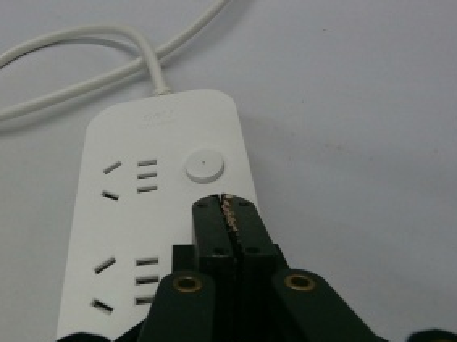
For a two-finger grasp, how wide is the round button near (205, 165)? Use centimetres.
around 1.4 cm
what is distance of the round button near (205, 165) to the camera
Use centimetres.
around 13.0 cm
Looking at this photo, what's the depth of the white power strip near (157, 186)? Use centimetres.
around 13.1 cm
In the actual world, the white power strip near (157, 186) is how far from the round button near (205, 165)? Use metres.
around 0.020 m
